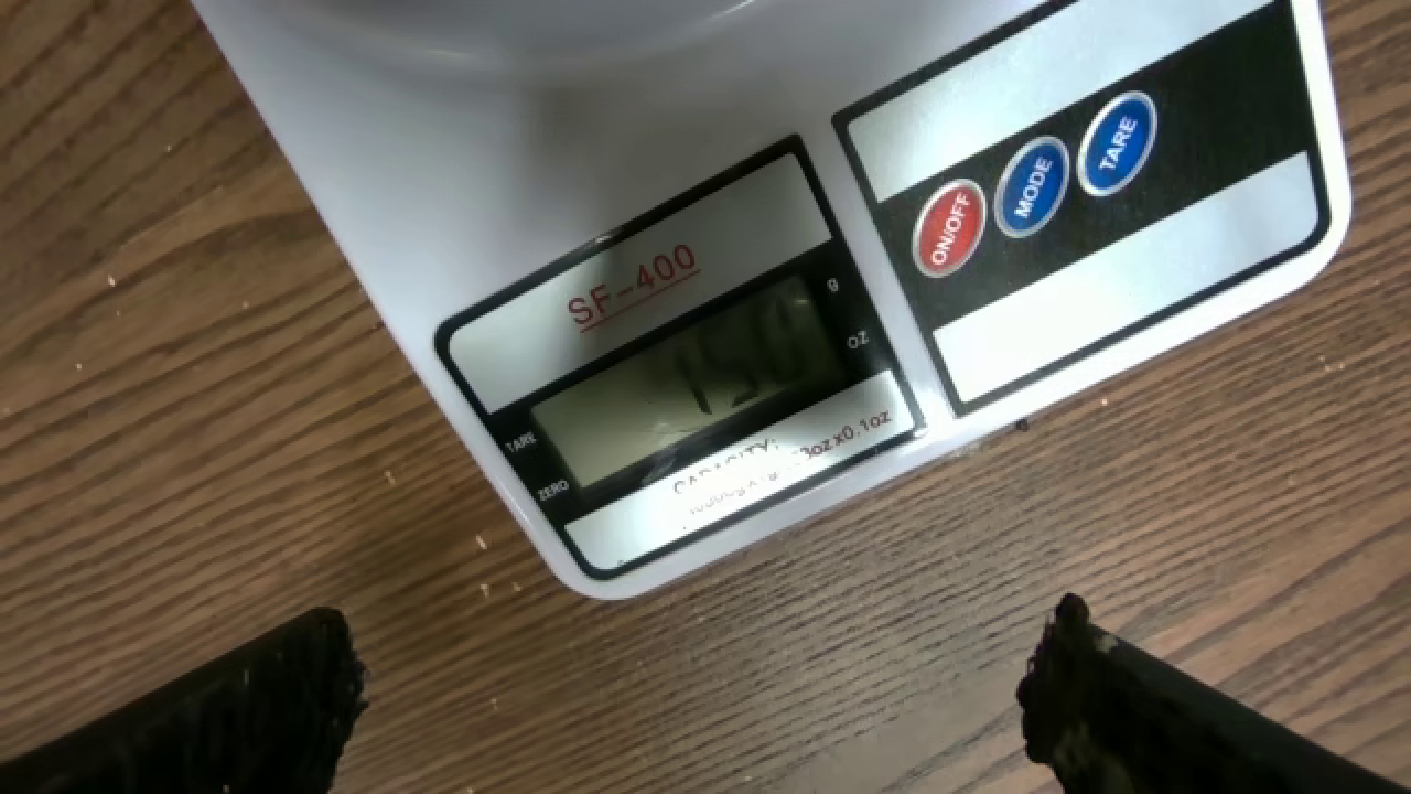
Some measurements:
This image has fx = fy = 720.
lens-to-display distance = 5 inches
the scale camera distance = 5 inches
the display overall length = 2 inches
